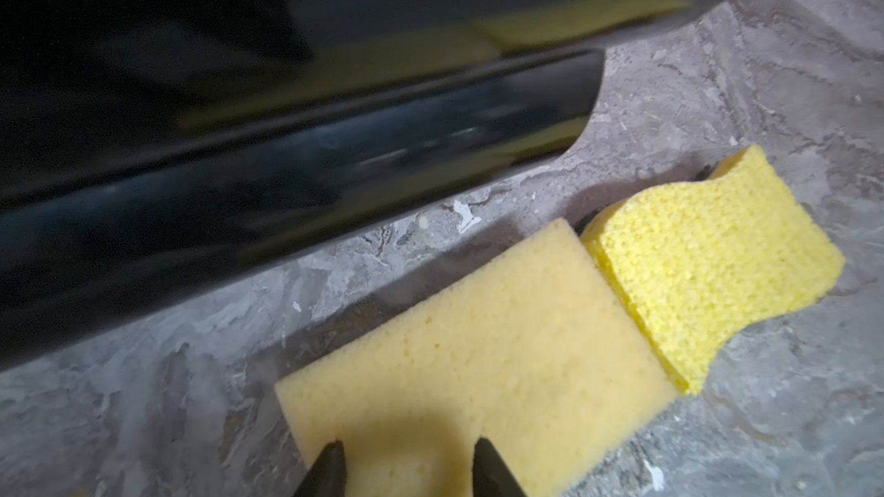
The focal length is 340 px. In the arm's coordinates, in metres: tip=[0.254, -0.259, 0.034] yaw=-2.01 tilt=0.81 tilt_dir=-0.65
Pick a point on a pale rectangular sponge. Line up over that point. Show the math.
Pale rectangular sponge: at (481, 345)
Spot straight below the gripper: (406, 454)
Gap right in the image ≈ 0.023 m
Gap up in the image ≈ 0.028 m
Image right, in the arm's axes = (cos(yaw), sin(yaw)) = (cos(-2.01), sin(-2.01)) = (-0.425, -0.905)
Image up, in the arm's axes = (-sin(yaw), cos(yaw)) = (0.905, -0.425)
Move = gap right * image right + gap up * image up = 0.023 * (-0.425, -0.905) + 0.028 * (0.905, -0.425) = (0.016, -0.033) m
Target = tip + move = (0.254, -0.259) + (0.016, -0.033) = (0.270, -0.292) m
Distance to move = sqrt(0.016^2 + (-0.033)^2) = 0.037 m
Lined up before the move (within 0.02 m)? 0.037 >= 0.02, so no
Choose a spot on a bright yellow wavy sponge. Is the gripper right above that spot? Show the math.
Bright yellow wavy sponge: at (709, 261)
Spot straight below the gripper: (406, 454)
Gap right in the image ≈ 0.124 m
Gap up in the image ≈ 0.060 m
Image right, in the arm's axes = (cos(yaw), sin(yaw)) = (cos(-2.01), sin(-2.01)) = (-0.425, -0.905)
Image up, in the arm's axes = (-sin(yaw), cos(yaw)) = (0.905, -0.425)
Move = gap right * image right + gap up * image up = 0.124 * (-0.425, -0.905) + 0.060 * (0.905, -0.425) = (0.002, -0.138) m
Target = tip + move = (0.254, -0.259) + (0.002, -0.138) = (0.256, -0.397) m
Distance to move = sqrt(0.002^2 + (-0.138)^2) = 0.138 m
Lined up (within 0.02 m)? 0.138 >= 0.02, so no
